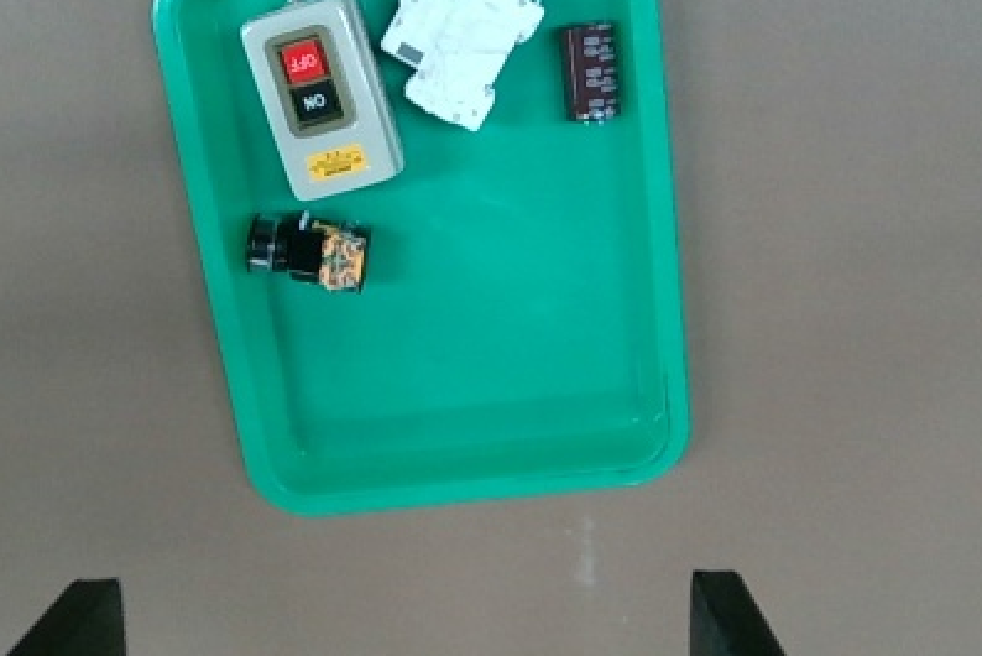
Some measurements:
> From the tips of the fingers, how far forward along the approach axis is the green tray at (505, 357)?
About 41 cm
> Is the green tray leftward or rightward of the gripper?
Right
